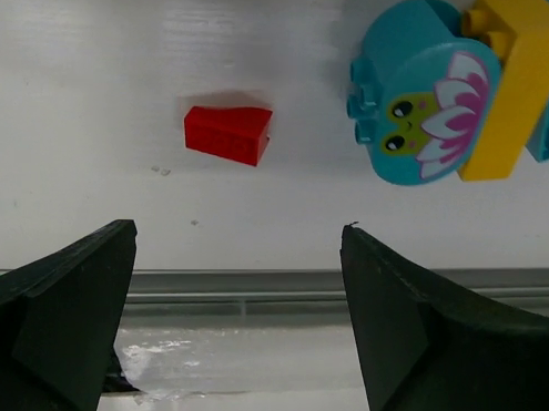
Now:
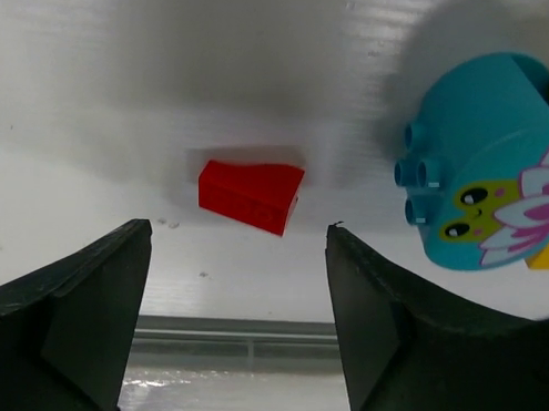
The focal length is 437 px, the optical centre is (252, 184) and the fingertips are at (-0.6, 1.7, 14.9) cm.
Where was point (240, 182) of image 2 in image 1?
[219, 120]
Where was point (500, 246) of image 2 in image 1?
[433, 158]
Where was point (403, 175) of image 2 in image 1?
[352, 108]
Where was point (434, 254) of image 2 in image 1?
[380, 169]
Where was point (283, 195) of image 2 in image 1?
[255, 127]
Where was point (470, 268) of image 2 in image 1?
[413, 182]
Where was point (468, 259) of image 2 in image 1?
[409, 173]
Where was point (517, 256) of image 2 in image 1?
[449, 168]
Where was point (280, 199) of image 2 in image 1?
[252, 131]
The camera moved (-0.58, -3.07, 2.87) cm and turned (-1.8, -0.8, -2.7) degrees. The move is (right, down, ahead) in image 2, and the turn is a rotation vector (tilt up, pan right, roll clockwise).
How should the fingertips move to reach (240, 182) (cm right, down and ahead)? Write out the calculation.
In image 1: (219, 120)
Lens distortion: small
Without the rotation = (219, 120) rotated by (1.8, 0.8, 2.7) degrees = (228, 105)
Disparity in y = 105 − 182 = -77 px
Pixels from centre = 105 − 184 = -79 px
Depth = (focal length × move down − pixels from centre × move ahead) / disparity = (437 × (-3.07) − (-79) × 2.87) / (-77) = (-1341.59 − (-226.73)) / (-77) = -1114.86 / (-77) = 14.5 cm
Right of the camera = (x − centre x) × depth / focal length = (240 − 252) × 14.5 / 437 = -0.4 cm
Down from the camera = (y − centre y) × depth / focal length = (182 − 184) × 14.5 / 437 = -0.1 cm
Offset = (right, down, depth) − fingertips = (-0.4, -0.1, 14.5) − (-0.6, 1.7, 14.9) = (0.2, -1.8, -0.4) cm
Between the fingers? maybe
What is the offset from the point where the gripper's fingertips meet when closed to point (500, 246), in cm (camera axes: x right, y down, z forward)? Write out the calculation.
In image 1: (433, 158)
Lens distortion: small
Without the rotation = (433, 158) rotated by (1.8, 0.8, 2.7) degrees = (442, 153)
Disparity in y = 153 − 246 = -93 px
Pixels from centre = 153 − 184 = -31 px
Depth = (focal length × move down − pixels from centre × move ahead) / disparity = (437 × (-3.07) − (-31) × 2.87) / (-93) = (-1341.59 − (-88.97)) / (-93) = -1252.62 / (-93) = 13.5 cm
Right of the camera = (x − centre x) × depth / focal length = (500 − 252) × 13.5 / 437 = 7.7 cm
Down from the camera = (y − centre y) × depth / focal length = (246 − 184) × 13.5 / 437 = 1.9 cm
Offset = (right, down, depth) − fingertips = (7.7, 1.9, 13.5) − (-0.6, 1.7, 14.9) = (8.3, 0.2, -1.4) cm
Between the fingers? no
